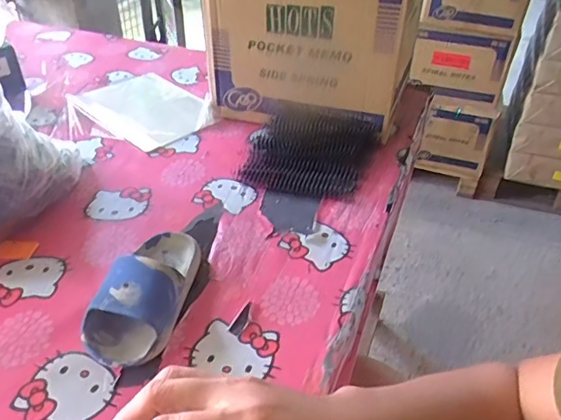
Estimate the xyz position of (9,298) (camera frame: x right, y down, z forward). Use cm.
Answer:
(-28.8, 9.4, 52.9)

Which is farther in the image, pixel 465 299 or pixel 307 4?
pixel 465 299

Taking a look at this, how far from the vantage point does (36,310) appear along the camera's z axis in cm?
51.8

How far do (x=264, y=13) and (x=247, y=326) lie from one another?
469 mm

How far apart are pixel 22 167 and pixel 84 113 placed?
1.010ft

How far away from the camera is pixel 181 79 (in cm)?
100.8

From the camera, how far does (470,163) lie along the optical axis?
6.624ft

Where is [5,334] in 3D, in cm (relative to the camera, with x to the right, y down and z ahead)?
(-27.2, 12.3, 49.2)

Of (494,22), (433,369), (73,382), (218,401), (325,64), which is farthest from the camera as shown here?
(494,22)

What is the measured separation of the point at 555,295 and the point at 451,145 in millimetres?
676

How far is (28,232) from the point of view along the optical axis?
0.62 m

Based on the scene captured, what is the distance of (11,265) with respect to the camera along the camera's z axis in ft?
1.87

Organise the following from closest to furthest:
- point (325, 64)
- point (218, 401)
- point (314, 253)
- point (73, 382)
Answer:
1. point (218, 401)
2. point (73, 382)
3. point (314, 253)
4. point (325, 64)

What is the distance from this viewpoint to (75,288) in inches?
21.51

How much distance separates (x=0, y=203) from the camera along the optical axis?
0.55m

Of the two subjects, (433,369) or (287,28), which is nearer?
(287,28)

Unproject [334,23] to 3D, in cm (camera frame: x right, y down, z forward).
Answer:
(7.8, -26.6, 70.9)

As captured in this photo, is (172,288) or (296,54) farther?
(296,54)

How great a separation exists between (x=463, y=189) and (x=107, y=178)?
170.7 centimetres

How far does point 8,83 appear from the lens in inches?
34.84

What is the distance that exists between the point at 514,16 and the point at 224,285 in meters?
1.61

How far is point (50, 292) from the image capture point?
0.54m

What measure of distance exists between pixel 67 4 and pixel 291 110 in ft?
5.67
